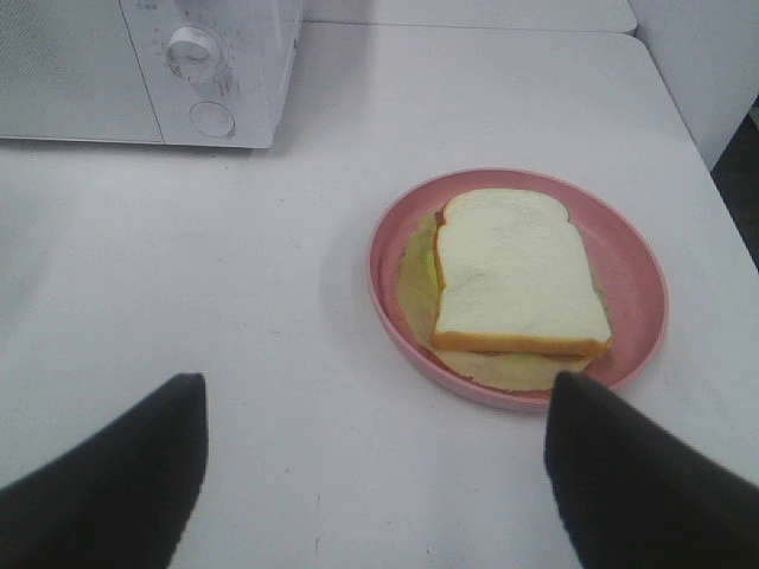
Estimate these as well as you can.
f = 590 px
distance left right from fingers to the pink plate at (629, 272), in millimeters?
Seen from the wrist camera, the pink plate is offset from the fingertips by 194 mm right.
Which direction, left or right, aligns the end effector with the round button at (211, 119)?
The round button at (211, 119) is positioned to the gripper's left.
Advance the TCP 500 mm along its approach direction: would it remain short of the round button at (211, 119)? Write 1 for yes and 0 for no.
0
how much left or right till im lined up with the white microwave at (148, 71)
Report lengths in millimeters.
The sideways correction needed to align the end effector with the white microwave is 170 mm left.
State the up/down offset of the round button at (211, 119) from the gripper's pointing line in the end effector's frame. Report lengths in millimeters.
Aligning the fingers with the round button at (211, 119), as seen in the wrist camera, takes a vertical move of 7 mm up.
